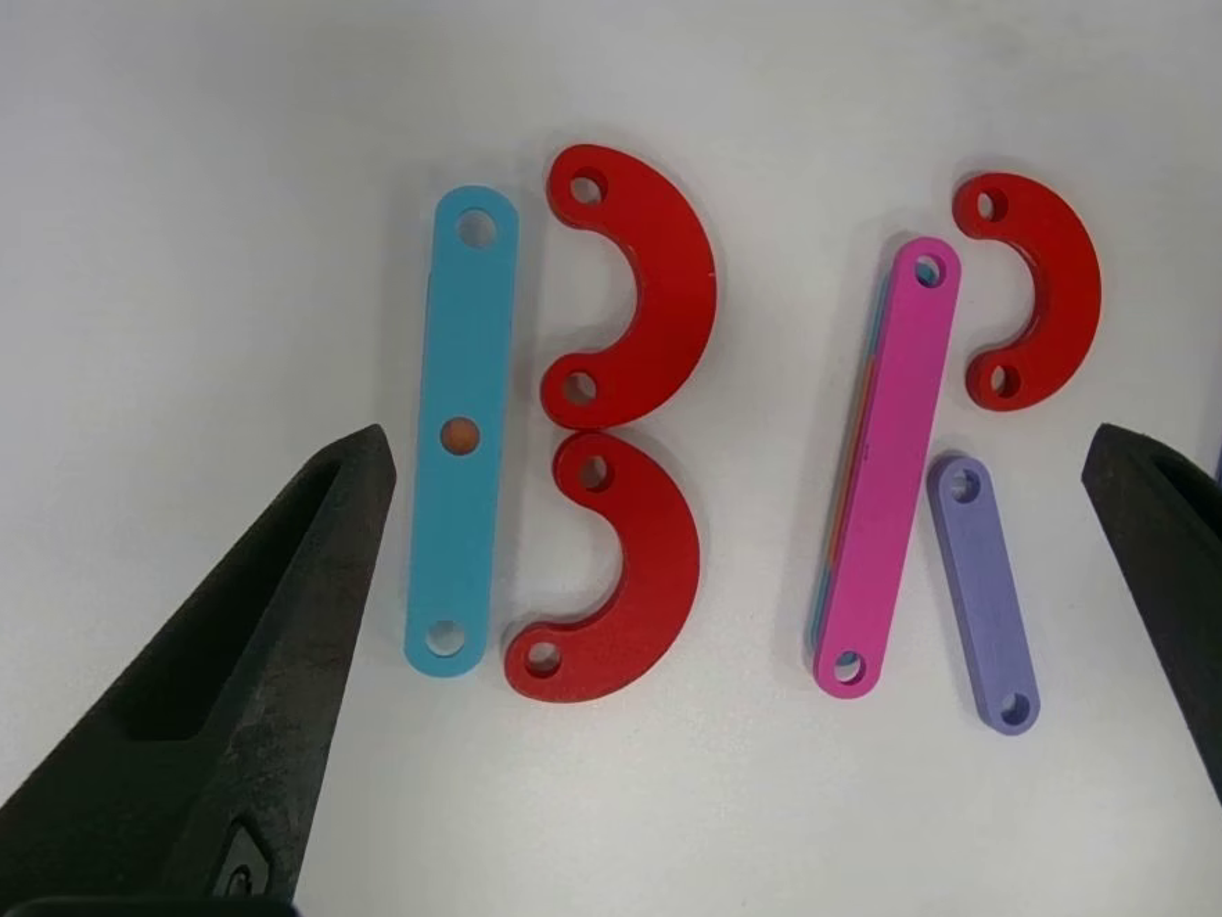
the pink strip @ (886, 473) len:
131 mm
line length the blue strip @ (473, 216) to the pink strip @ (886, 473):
129 mm
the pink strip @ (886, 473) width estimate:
21 mm
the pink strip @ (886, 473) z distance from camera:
250 mm
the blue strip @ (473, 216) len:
120 mm
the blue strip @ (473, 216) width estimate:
20 mm
